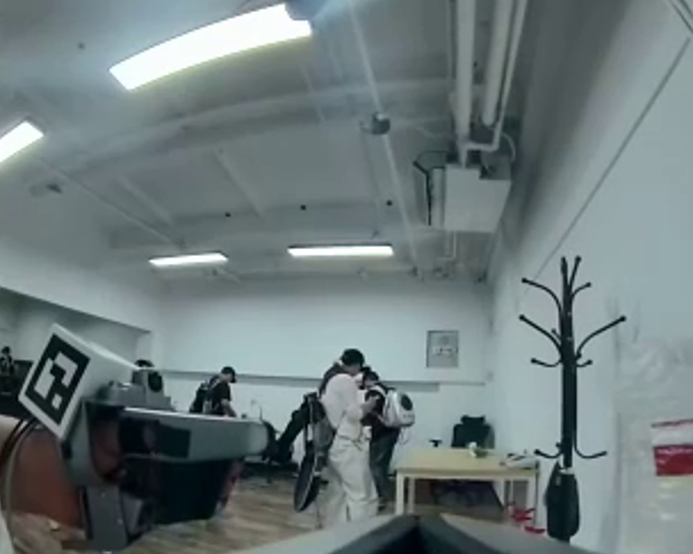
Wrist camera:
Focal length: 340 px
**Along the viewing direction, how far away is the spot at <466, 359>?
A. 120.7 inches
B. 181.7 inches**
B

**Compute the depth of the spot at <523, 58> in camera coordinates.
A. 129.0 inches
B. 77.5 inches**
B

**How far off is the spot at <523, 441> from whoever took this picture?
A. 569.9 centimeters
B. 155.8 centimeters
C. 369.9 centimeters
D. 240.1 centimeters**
D

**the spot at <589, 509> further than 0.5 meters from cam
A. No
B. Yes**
B

